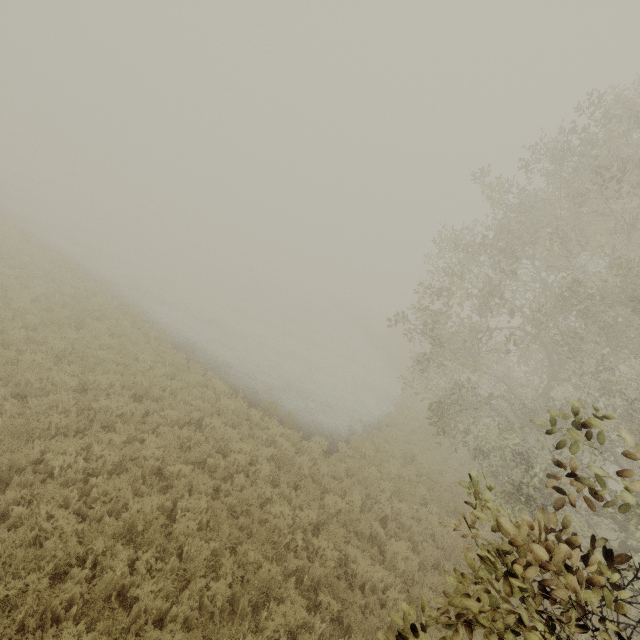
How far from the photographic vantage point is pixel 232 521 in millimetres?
6332

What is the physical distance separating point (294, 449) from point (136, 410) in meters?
4.47

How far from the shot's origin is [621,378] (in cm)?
866

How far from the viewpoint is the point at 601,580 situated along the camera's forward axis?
1.67 m

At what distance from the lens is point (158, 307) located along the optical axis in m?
17.5

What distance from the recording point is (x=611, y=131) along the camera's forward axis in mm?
9320

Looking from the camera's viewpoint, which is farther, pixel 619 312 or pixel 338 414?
pixel 338 414

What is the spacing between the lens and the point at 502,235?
11.8 meters

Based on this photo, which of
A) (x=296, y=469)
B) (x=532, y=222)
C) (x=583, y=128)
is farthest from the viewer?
(x=532, y=222)

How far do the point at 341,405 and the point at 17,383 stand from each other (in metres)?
12.2

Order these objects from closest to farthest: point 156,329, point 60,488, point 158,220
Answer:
point 60,488, point 156,329, point 158,220

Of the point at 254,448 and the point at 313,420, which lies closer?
the point at 254,448

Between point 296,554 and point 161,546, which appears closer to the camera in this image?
point 161,546

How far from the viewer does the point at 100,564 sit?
4.96 metres

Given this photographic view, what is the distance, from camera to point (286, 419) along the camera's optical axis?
11367 mm

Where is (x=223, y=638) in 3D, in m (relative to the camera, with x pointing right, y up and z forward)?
(-1.41, -4.67, 4.69)

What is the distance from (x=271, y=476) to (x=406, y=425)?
357 inches

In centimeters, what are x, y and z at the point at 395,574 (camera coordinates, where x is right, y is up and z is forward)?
(170, -573, 721)

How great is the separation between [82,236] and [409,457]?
2763 cm

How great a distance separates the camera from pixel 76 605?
13.8ft
